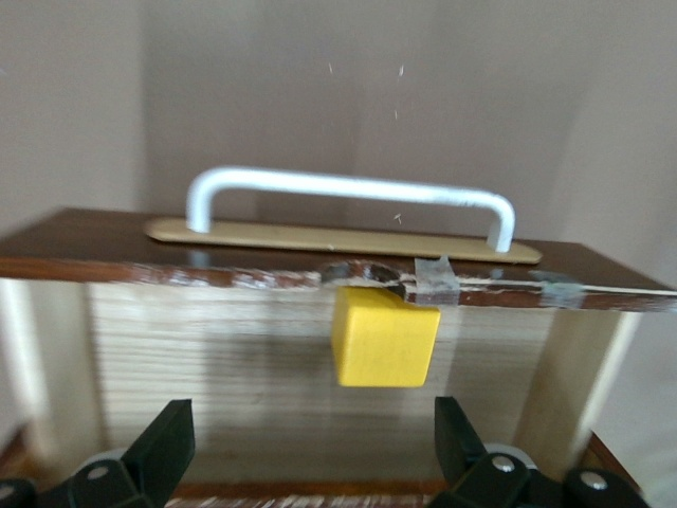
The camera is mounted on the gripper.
Should you shift left or right to be lined up with the yellow block?
A) right
B) left
Answer: A)
What distance along the pointing axis separates the jaws from the yellow block?
A) 8 centimetres
B) 14 centimetres
C) 4 centimetres
D) 26 centimetres
Answer: C)
what in-plane offset gets the end effector aligned with the handle in the wrist cam view
A) 4 centimetres left, 9 centimetres down
B) 4 centimetres right, 9 centimetres up
C) 4 centimetres right, 9 centimetres down
D) 4 centimetres left, 9 centimetres up
Answer: D)
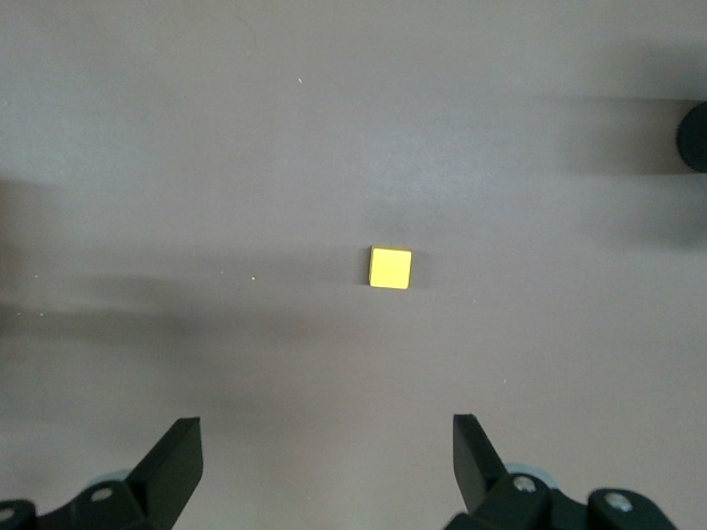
Should you shift left or right to be lined up with the yellow block?
A) left
B) right
Answer: B)
What distance along the pointing axis separates the jaws from the yellow block?
A) 16 centimetres
B) 39 centimetres
C) 25 centimetres
Answer: B)
